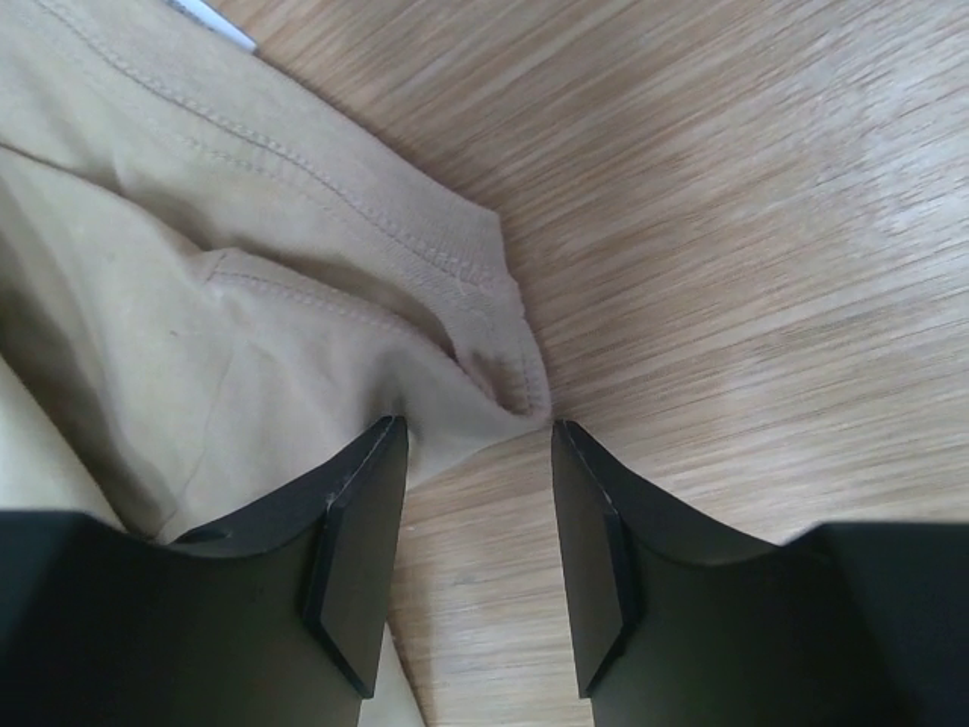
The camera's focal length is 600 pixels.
Question: How far is the tan cloth located at (236, 283) displaced sideways from the gripper fingers? Use millimetres. A rough figure will do. Tell me briefly.
Answer: From here, 60 mm to the left.

Question: Compute the distance along the gripper's forward axis from the finger tips to the tan cloth located at (236, 283). Use millimetres. A rough figure will do. Tell me briefly.
Answer: Around 28 mm forward.

